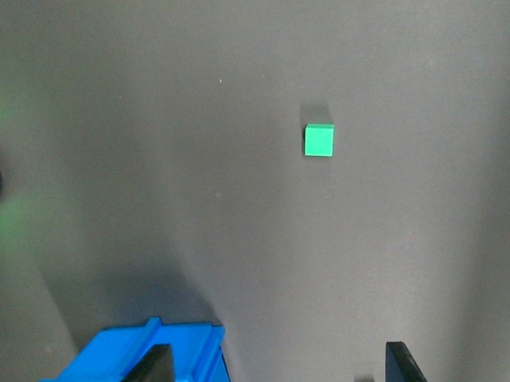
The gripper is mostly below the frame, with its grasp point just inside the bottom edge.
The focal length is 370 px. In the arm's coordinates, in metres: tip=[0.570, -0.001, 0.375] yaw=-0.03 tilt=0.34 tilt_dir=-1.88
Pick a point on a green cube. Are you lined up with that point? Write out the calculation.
Green cube: pixel (317, 133)
Going straight down, the gripper lands at: (320, 165)
Error right in the image ≈ -0.001 m
Error up in the image ≈ 0.049 m
Image right, in the arm's axes = (cos(yaw), sin(yaw)) = (cos(-0.03), sin(-0.03)) = (1.000, -0.030)
Image up, in the arm's axes = (-sin(yaw), cos(yaw)) = (0.030, 1.000)
Move = error right · image right + error up · image up = -0.001 · (1.000, -0.030) + 0.049 · (0.030, 1.000) = (0.000, 0.049) m
Goal = tip + move = (0.570, -0.001) + (0.000, 0.049) = (0.570, 0.048) m
Length of the move = √(0.000² + 0.049²) = 0.049 m
Lined up (within 0.02 m)? 0.049 ≥ 0.02, so no
